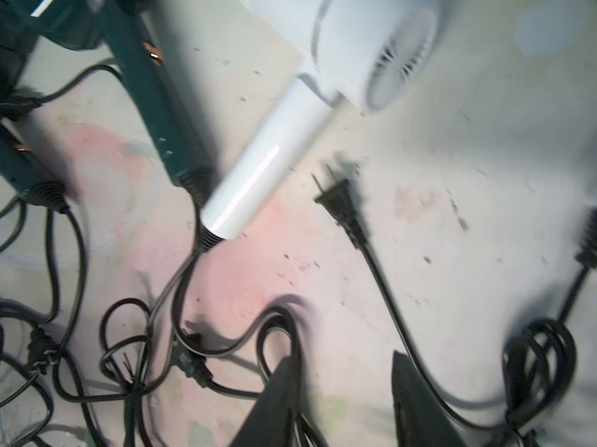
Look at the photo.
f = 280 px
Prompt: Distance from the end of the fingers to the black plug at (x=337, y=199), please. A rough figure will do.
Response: 5 in.

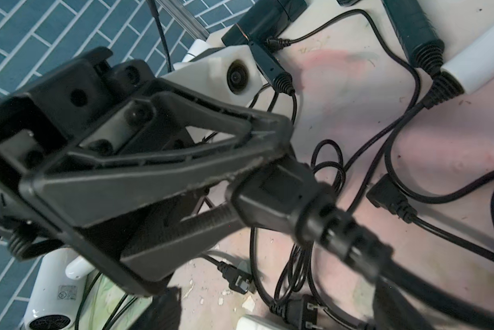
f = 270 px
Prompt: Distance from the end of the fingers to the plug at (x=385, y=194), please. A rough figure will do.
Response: 6 in.

